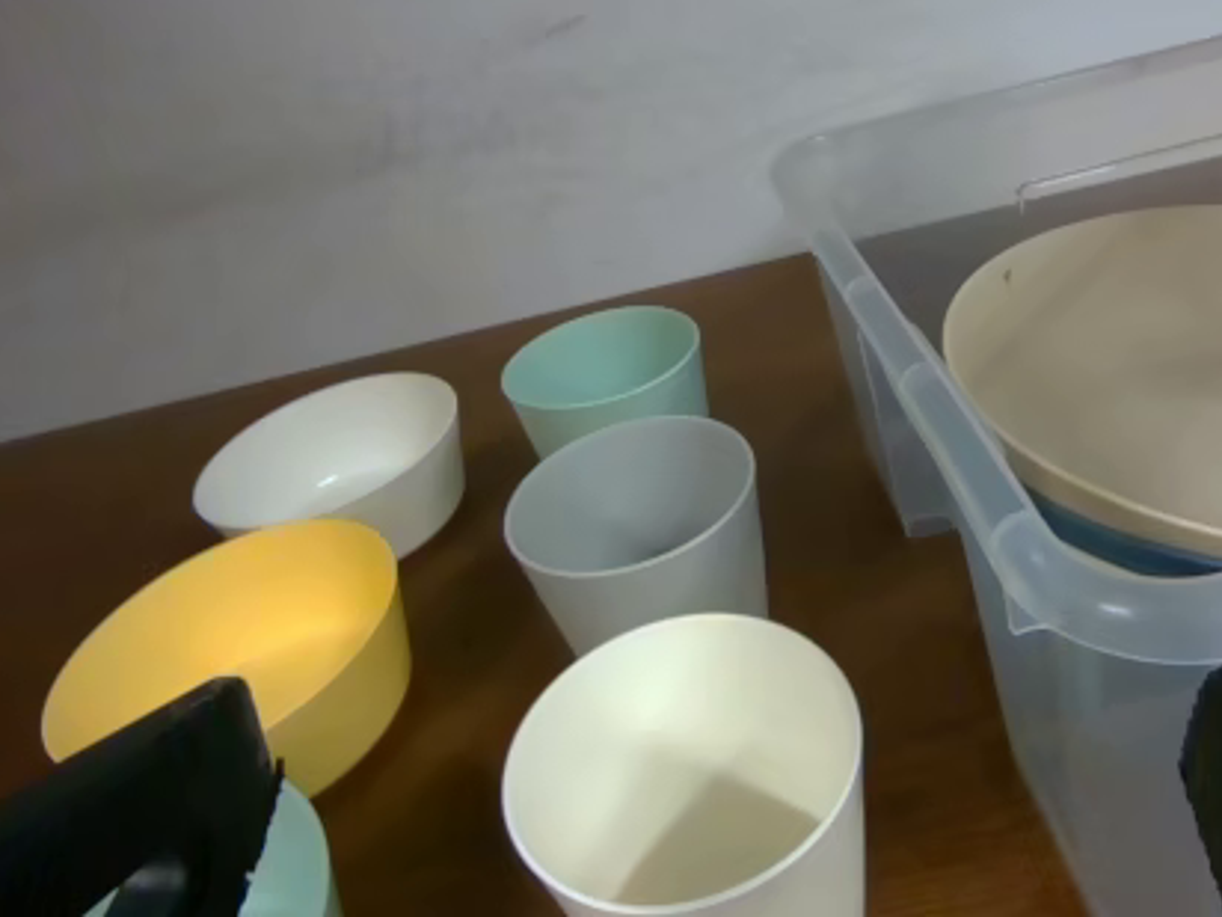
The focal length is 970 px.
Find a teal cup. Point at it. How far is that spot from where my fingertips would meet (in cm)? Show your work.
Where the fingertips would meet: at (729, 726), depth ≈ 9.5 cm
Teal cup: at (606, 369), depth ≈ 39.9 cm
Forward = object depth - fingertip depth = 39.9 - 9.5 = 30.4 cm
Right of the fingertips ≈ -5.4 cm
Down from the fingertips ≈ -4.0 cm
Straight-line distance = √(forward² + right² + down²) = √(30.4² + (-5.4)² + (-4.0)²) = 31.1 cm
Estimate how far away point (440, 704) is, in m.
0.345
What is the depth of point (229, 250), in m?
0.594
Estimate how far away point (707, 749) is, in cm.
24.8
